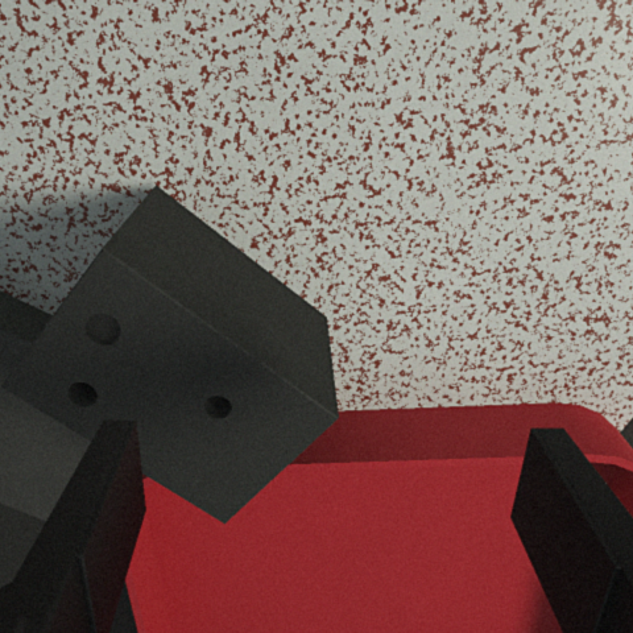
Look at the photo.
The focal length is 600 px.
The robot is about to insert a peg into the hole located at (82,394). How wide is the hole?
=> 0.4in
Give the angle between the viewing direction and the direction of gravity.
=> 26 degrees
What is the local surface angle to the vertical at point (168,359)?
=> 90 degrees
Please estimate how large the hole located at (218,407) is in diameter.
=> 0.3in
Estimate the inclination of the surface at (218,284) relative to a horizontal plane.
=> 90 degrees
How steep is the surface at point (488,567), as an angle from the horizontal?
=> 0 degrees
